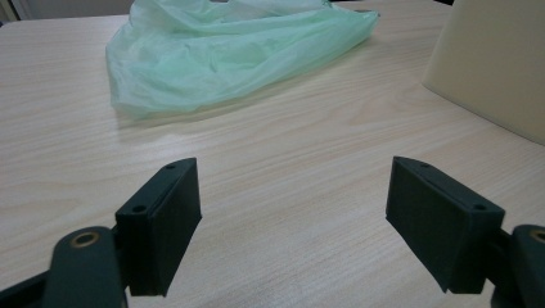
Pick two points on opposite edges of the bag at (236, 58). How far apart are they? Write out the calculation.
True size ≈ 24.5 cm
Endpoints: (107, 58), (334, 58)
Size in pixels = 334 - 107 = 227 px
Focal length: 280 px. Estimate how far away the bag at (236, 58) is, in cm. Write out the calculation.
Depth = focal length * true size / size in pixels = 280 * 24.5 / 227 = 30.2 cm
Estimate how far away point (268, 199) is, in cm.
17.3
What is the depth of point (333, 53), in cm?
33.4
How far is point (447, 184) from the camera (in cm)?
7.7
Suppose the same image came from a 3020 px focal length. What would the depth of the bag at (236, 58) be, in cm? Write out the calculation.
Depth = focal length * true size / size in pixels = 3020 * 24.5 / 227 = 325.9 cm
